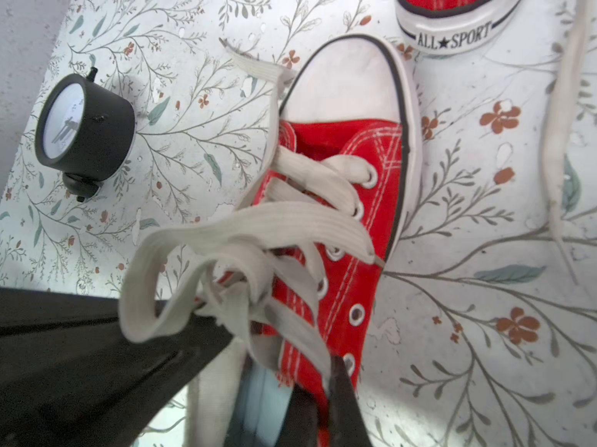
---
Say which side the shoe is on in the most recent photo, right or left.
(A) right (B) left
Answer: (A) right
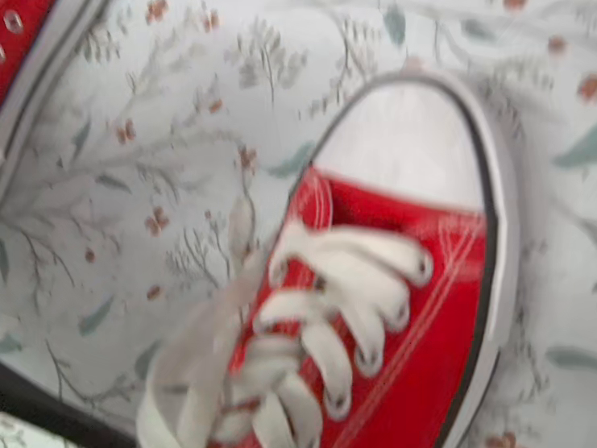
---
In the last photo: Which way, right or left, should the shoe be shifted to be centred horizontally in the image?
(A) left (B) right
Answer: (B) right
